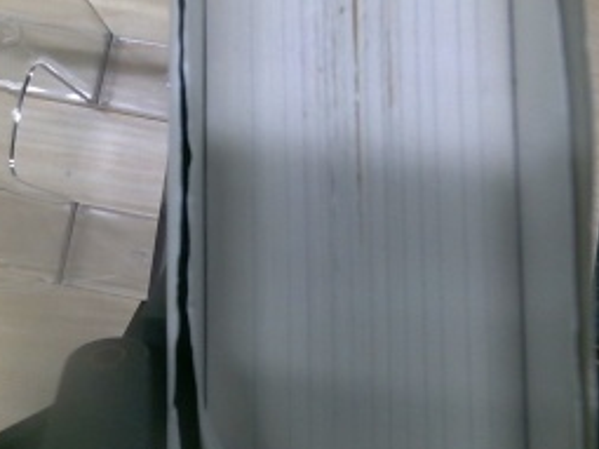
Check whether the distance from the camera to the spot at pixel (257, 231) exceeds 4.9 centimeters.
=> yes
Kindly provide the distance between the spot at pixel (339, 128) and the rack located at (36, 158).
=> approx. 26.6 centimeters
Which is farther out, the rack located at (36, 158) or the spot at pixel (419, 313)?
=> the rack located at (36, 158)
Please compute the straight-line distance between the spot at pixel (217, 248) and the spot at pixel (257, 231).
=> approx. 0.6 centimeters
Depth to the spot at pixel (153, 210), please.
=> approx. 28.2 centimeters
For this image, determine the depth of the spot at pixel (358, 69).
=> approx. 6.6 centimeters
